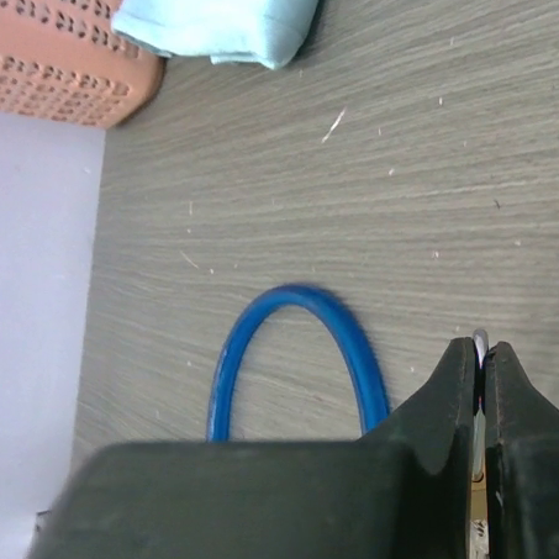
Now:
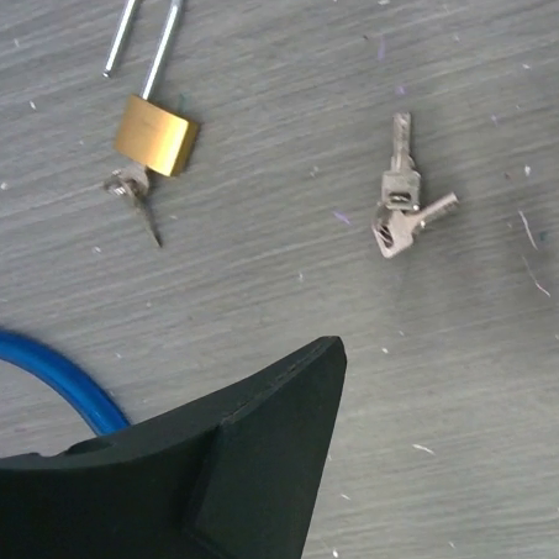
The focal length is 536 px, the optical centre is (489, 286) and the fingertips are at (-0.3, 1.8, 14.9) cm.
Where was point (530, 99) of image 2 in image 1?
out of view
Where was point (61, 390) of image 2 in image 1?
[354, 377]
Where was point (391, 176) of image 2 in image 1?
out of view
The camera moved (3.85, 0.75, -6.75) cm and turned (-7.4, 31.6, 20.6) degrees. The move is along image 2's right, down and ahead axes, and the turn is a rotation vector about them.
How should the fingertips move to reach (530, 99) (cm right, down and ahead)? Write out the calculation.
Same point in image 1: out of view, so can't triangulate
Depth by eye ≈ 21.9 cm
Right of the camera = (x - centre x) · depth / focal length = (530 - 489) · 21.9 / 536 = 1.7 cm
Down from the camera = (y - centre y) · depth / focal length = (99 - 286) · 21.9 / 536 = -7.6 cm
Offset = (right, down, depth) - fingertips = (1.7, -7.6, 21.9) - (-0.3, 1.8, 14.9) = (2.0, -9.4, 7.0) cm
Between the fingers? no
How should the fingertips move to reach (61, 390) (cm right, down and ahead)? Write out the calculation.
Same point in image 1: (354, 377)
Lens distortion: small
With the camera's turn undone = (354, 377) rotated by (7.4, -31.6, -20.6) degrees = (7, 446)
Disparity in y = 446 - 390 = 56 px
Pixels from centre = 446 - 286 = 160 px
Depth = (focal length · move down - pixels from centre · move ahead) / disparity = (536 · 0.75 - 160 · (-6.75)) / 56 = (402 - (-1080)) / 56 = 1482 / 56 = 26.5 cm
Right of the camera ≈ -21.5 cm
Down from the camera ≈ 5.2 cm
Offset = (right, down, depth) - fingertips = (-21.5, 5.2, 26.5) - (-0.3, 1.8, 14.9) = (-21.2, 3.4, 11.6) cm
Between the fingers? no
